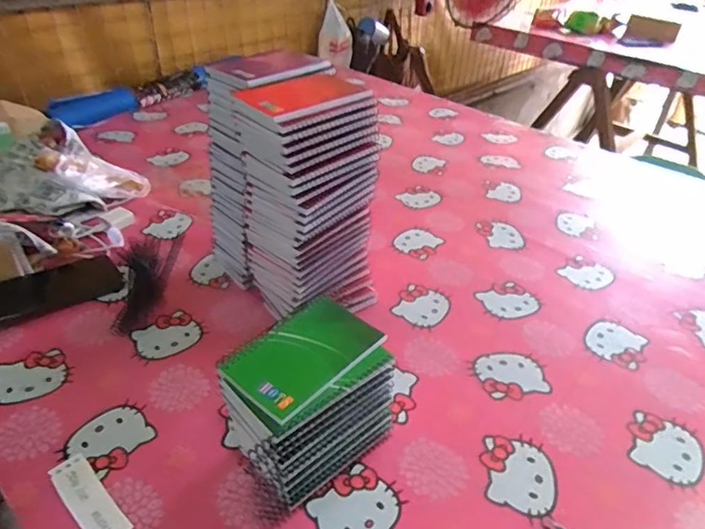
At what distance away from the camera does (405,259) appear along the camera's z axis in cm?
80.6

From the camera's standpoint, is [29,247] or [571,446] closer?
[571,446]

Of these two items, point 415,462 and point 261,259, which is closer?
point 415,462

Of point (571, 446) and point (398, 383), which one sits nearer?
point (571, 446)

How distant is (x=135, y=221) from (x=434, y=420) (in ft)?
1.91

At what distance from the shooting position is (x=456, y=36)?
219.1 cm

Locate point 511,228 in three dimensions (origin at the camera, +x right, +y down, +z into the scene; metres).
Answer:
(0.269, -0.060, 0.891)

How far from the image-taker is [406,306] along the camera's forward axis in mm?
719

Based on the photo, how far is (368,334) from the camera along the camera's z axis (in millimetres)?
481

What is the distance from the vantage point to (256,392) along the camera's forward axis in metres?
0.43

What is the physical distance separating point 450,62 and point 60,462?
7.183 feet

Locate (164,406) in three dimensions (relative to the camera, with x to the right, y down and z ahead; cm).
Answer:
(-20.5, 15.5, 57.6)

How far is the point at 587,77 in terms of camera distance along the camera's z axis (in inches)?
82.88

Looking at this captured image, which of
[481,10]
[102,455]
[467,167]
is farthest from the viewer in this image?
[481,10]

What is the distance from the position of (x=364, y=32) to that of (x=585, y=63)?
0.89m

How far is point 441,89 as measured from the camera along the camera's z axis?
2.40 m

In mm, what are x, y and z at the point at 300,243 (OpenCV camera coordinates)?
(-59, -23, 599)

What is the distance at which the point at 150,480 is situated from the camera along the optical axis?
1.666 feet

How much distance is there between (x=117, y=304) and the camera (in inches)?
27.44

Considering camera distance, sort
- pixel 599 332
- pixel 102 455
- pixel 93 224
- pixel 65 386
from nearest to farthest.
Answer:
pixel 102 455
pixel 65 386
pixel 599 332
pixel 93 224

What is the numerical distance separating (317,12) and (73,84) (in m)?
0.77

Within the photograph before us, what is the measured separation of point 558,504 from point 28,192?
84.8 cm

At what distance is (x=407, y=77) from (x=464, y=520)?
5.418 ft
